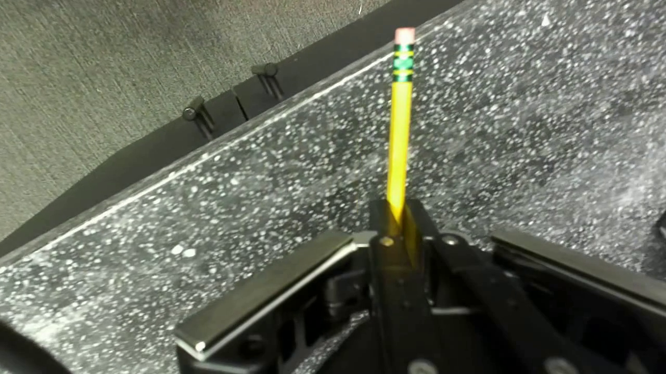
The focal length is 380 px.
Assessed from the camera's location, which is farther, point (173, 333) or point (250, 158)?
point (250, 158)

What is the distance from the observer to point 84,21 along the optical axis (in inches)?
35.57

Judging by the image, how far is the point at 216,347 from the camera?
0.086 meters

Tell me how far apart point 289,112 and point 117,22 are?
0.937m

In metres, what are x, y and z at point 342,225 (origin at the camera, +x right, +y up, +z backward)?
(0.006, -0.023, -0.237)

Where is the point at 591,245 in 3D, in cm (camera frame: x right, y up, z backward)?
(20.1, -4.4, -29.8)

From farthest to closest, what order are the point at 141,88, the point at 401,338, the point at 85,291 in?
the point at 141,88 → the point at 85,291 → the point at 401,338

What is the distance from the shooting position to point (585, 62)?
0.800ft

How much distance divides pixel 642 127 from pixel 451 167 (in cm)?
14.8

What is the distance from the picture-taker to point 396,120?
0.154 metres

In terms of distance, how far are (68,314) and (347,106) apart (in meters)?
0.194

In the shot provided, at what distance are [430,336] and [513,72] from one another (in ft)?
0.682

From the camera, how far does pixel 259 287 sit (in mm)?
110

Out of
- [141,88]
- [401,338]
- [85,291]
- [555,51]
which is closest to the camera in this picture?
[401,338]

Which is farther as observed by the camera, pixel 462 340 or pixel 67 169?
pixel 67 169

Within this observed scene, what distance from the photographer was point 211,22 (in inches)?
38.30

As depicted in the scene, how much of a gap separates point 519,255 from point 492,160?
0.406 ft

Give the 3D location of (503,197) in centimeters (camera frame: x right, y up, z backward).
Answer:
(11.6, -0.6, -26.0)

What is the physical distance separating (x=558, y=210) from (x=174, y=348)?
276 mm

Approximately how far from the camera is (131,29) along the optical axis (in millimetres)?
932

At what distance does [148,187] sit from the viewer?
0.206 m

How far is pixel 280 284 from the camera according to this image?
0.355ft

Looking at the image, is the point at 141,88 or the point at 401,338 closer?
the point at 401,338
